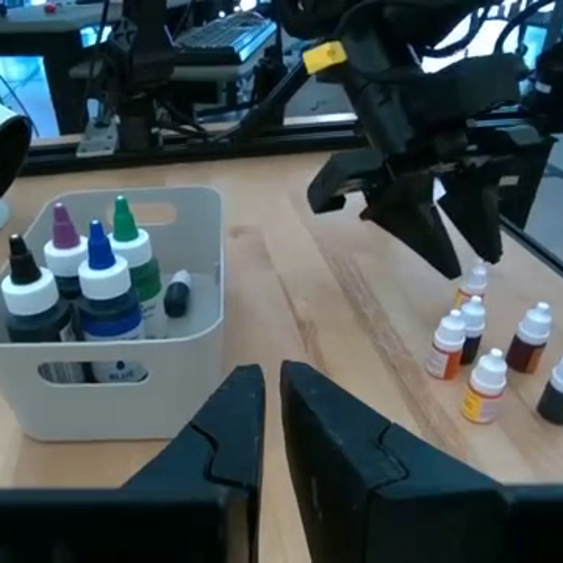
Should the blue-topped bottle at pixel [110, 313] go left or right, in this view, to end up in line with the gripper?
Right.

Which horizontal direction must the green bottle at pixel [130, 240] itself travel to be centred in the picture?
Right.

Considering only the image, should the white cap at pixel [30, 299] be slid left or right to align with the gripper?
Right.

